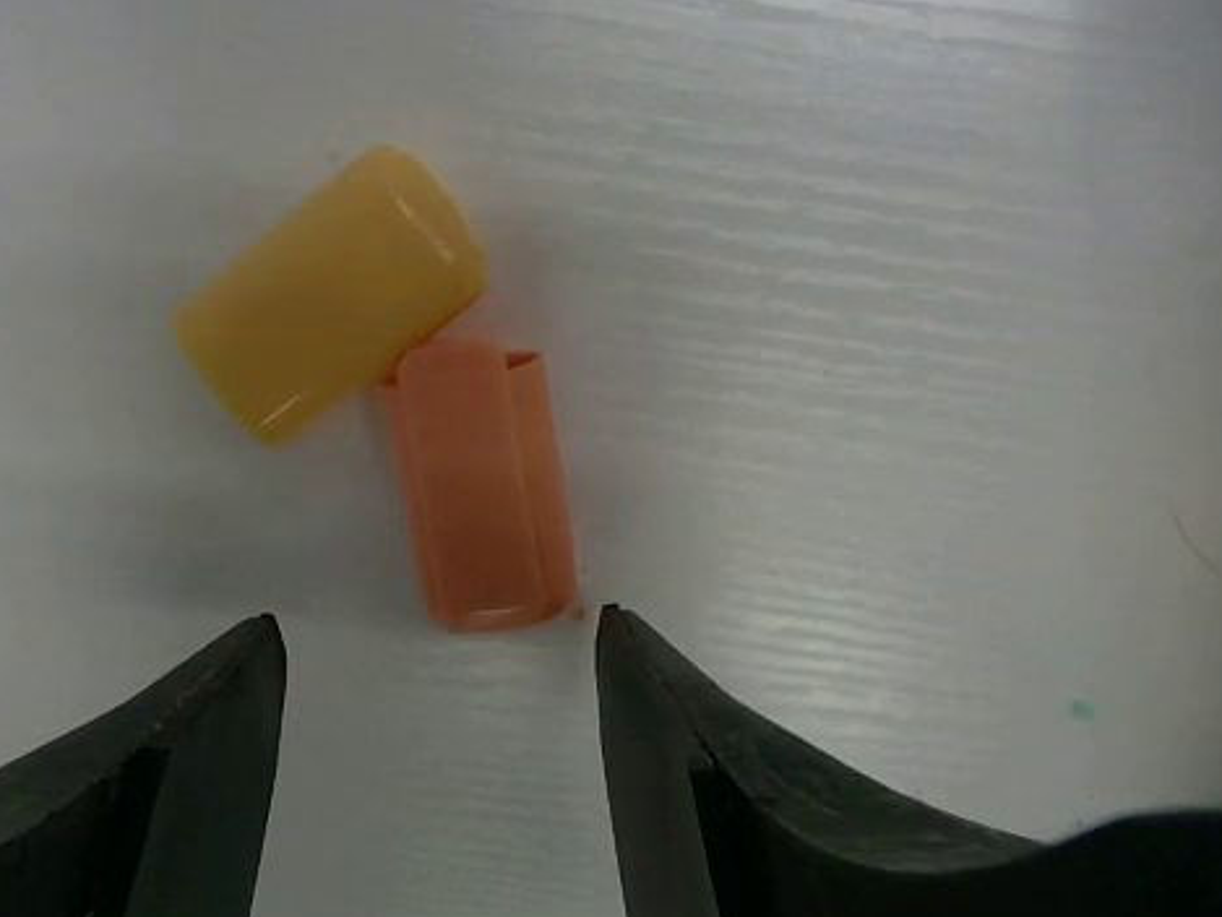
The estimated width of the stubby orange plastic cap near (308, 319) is 24 millimeters.
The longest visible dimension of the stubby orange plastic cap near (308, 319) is 41 millimeters.
